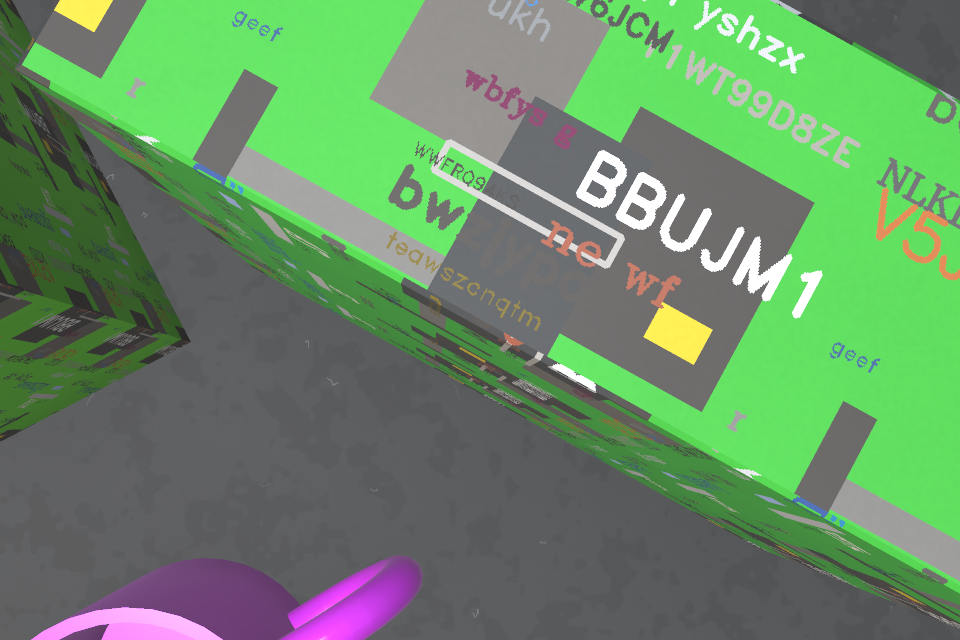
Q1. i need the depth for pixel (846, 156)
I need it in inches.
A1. 7.0 inches

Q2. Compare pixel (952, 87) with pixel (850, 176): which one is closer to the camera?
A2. Pixel (850, 176)

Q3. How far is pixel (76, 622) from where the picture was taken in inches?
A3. 11.7 inches

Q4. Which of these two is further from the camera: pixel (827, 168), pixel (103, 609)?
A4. Pixel (103, 609)

